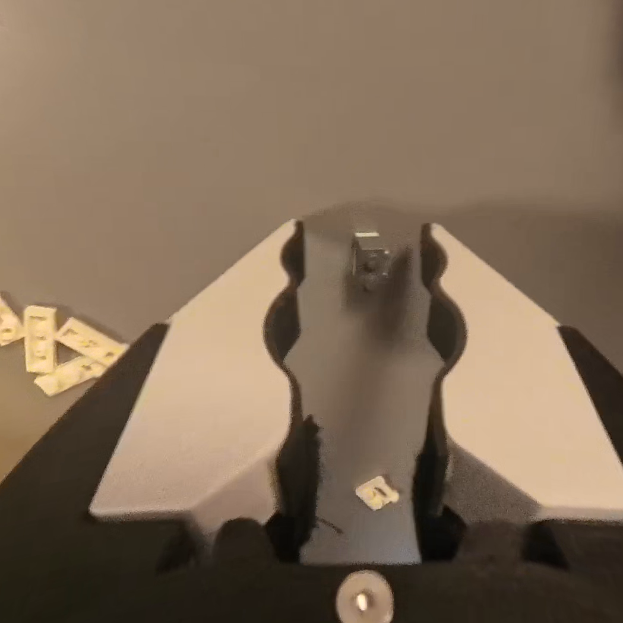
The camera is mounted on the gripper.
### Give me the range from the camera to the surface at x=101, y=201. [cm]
It's about 14.8 centimetres away.

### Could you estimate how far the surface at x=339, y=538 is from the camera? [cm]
Somewhere near 24.8 centimetres.

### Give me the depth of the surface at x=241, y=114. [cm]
That's 13.7 centimetres.

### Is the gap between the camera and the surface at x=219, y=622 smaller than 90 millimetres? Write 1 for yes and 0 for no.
1

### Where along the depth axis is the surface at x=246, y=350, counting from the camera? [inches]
It's roughly 3.6 inches from the lens.

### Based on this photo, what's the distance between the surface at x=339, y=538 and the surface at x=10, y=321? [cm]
Best guess: 17.6 centimetres.

